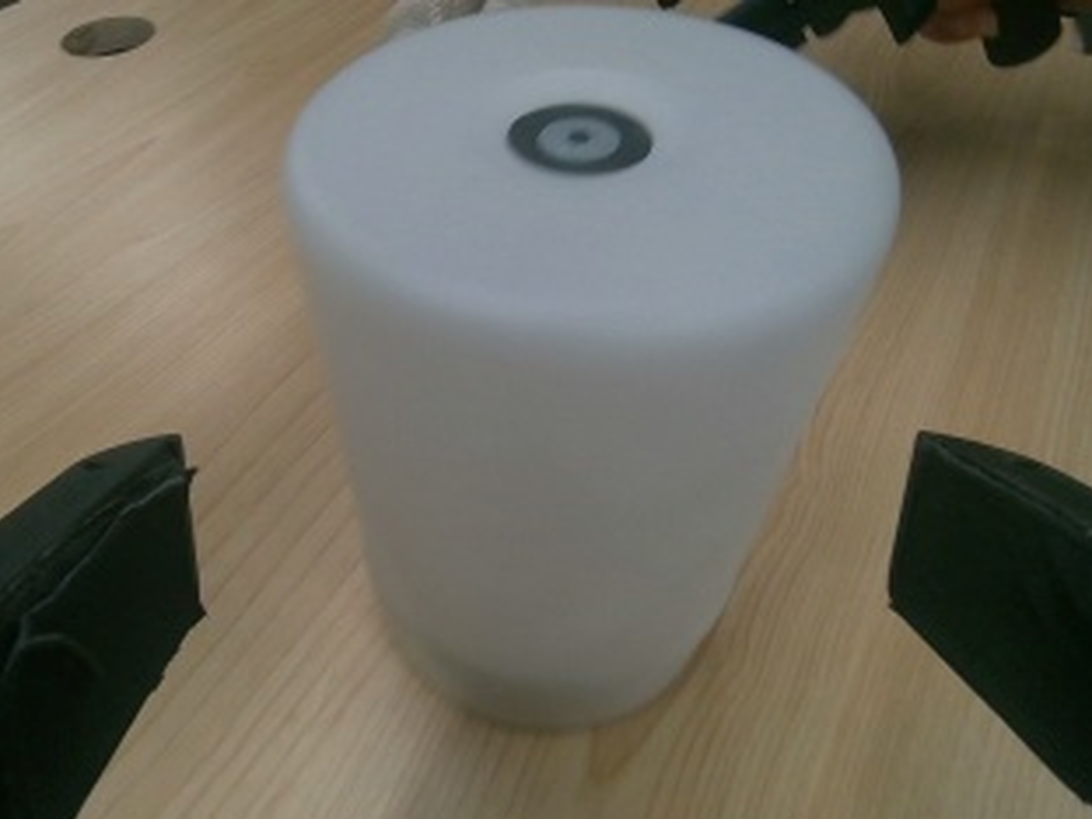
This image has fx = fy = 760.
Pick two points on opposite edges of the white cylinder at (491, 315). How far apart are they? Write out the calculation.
Physical span ~ 8.1 cm
Edge pixels: (293, 225), (793, 452)
Apparent span = sqrt((793 - 293)**2 + (452 - 225)**2) = 549 px
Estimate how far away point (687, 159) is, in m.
0.100
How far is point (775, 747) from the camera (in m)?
0.167
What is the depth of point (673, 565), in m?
0.125
